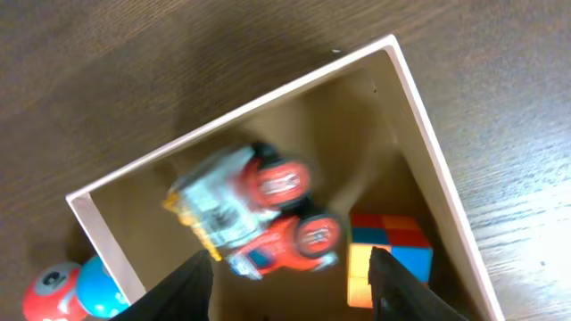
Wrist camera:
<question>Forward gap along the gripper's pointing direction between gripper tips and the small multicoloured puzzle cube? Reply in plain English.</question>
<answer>Estimated 9.4 centimetres.</answer>
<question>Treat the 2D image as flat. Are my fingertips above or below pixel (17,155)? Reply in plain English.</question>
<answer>In the 2D image, the fingertips are below pixel (17,155).</answer>
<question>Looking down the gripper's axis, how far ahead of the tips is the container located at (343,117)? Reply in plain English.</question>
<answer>14.4 centimetres.</answer>
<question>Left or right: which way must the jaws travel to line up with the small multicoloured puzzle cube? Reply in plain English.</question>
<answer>Going by the photo, right.</answer>
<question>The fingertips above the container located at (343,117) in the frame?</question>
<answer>No.</answer>
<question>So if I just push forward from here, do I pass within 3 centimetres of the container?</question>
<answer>no</answer>
